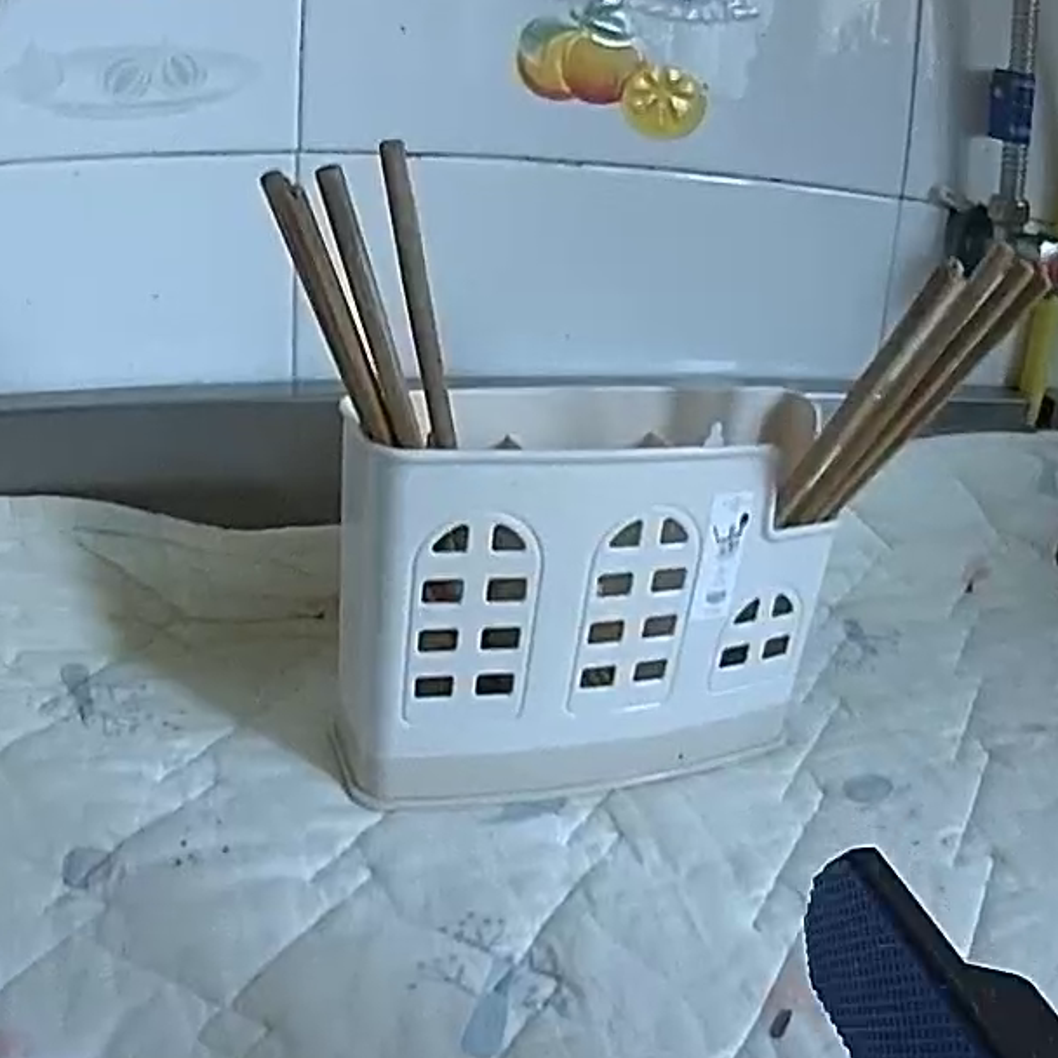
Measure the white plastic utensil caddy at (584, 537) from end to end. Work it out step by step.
True span: about 15.6 cm
Opposite edges: (584, 388), (584, 787)
Span in the image = 787 - 388 = 399 px
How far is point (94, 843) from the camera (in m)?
0.37
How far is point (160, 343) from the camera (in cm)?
48.3
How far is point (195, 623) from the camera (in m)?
0.50
